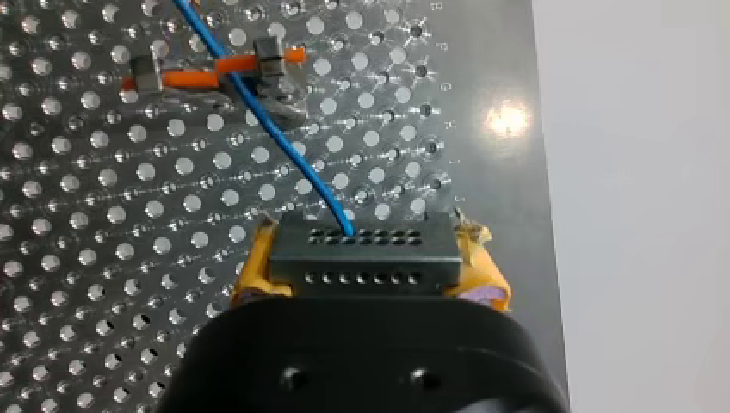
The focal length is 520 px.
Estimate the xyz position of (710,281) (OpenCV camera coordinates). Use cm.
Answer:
(22.9, 4.0, 34.8)

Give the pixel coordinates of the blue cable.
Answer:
(259, 110)

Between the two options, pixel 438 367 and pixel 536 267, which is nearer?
pixel 438 367

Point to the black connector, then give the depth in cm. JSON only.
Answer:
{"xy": [362, 250], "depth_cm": 11.6}

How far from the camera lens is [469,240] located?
0.128m

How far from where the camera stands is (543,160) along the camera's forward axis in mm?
310

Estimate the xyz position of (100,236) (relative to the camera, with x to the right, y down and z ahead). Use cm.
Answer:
(-15.1, 0.9, 29.5)

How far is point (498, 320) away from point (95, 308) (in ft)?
0.924

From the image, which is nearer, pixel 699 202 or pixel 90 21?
pixel 90 21

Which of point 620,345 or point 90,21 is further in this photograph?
point 620,345

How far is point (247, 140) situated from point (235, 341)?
23.5 centimetres

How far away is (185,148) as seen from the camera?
11.80 inches

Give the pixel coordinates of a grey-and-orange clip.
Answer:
[267, 61]

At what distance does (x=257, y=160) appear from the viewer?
0.302 m

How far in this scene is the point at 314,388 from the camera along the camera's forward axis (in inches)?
2.86

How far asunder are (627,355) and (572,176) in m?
0.130

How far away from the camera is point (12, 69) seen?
271mm

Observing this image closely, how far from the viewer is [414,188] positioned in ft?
1.009

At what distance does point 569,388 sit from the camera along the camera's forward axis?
34.5cm

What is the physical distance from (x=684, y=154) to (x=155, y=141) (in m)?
0.324

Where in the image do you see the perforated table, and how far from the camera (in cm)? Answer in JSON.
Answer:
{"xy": [85, 258], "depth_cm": 29.4}
